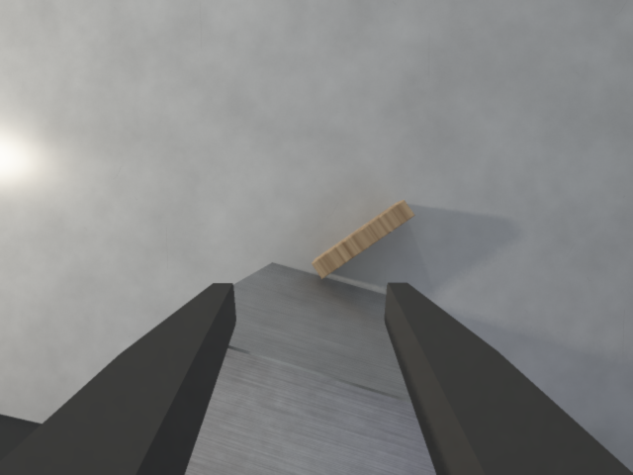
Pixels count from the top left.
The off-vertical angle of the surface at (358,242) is 90 deg.
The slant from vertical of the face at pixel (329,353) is 0 deg.
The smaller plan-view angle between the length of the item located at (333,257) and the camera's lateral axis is 35 deg.
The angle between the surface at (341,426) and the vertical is 90 deg.
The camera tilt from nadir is 5 deg.
